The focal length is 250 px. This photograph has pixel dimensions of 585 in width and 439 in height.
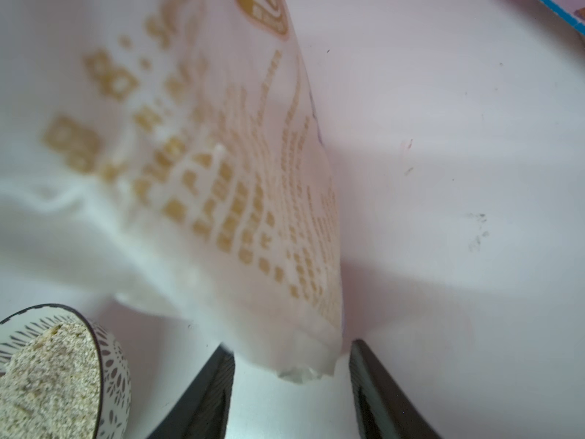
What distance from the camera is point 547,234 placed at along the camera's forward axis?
166 millimetres

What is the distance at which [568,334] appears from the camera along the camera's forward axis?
0.144 m

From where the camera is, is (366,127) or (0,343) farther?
(366,127)

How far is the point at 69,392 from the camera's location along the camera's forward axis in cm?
12.8

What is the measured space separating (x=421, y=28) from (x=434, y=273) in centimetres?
26.7

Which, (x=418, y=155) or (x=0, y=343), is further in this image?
(x=418, y=155)

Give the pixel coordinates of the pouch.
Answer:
(208,170)

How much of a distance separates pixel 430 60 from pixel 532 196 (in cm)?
16.1

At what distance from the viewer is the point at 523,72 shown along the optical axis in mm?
228

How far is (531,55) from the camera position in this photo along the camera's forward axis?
9.23 inches

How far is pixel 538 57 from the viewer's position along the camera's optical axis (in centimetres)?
23.3

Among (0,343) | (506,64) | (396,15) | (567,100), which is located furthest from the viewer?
(396,15)

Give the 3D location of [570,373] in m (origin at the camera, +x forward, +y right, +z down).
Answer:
(0.137, 0.150, 0.078)

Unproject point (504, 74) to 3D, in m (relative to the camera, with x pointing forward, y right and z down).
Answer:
(0.231, 0.197, -0.126)

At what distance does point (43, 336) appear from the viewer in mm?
147

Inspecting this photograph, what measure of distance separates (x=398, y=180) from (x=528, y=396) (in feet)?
0.465

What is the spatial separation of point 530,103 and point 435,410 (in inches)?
9.38

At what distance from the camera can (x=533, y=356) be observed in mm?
143
